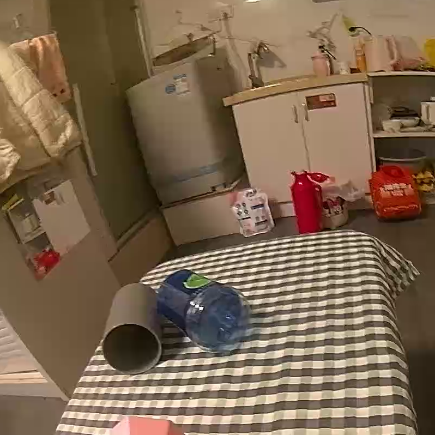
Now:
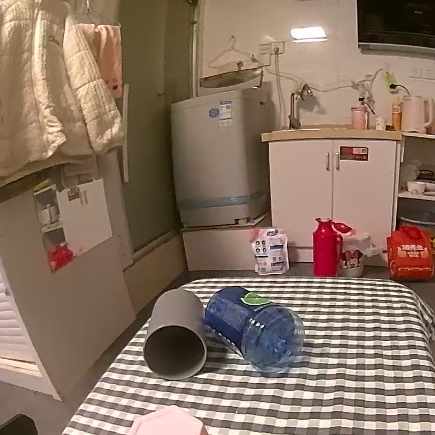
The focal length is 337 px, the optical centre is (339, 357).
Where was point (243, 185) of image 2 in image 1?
[213, 153]
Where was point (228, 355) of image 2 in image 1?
[184, 339]
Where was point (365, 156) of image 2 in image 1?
[333, 103]
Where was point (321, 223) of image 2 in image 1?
[297, 176]
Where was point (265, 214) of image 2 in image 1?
[241, 176]
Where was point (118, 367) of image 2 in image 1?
[91, 369]
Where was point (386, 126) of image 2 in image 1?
[350, 70]
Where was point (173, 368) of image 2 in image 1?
[134, 362]
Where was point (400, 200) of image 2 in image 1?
[377, 140]
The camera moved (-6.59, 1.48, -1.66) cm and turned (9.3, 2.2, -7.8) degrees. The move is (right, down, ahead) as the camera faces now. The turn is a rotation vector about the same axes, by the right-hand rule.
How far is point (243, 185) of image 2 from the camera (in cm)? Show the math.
Match in image 1: (213, 153)
Lens distortion: too large to triangulate
Depth ≈ 159.3 cm
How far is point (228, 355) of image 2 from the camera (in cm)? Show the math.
Match in image 1: (184, 339)
Lens distortion: too large to triangulate
Depth ≈ 37.6 cm
